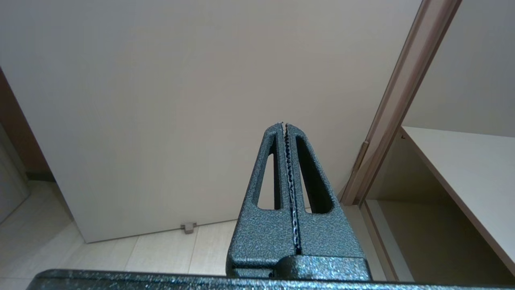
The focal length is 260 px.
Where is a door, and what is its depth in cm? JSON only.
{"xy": [180, 100], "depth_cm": 60.7}
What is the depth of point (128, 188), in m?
0.71
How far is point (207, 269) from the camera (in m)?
0.76
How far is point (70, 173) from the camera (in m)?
0.63
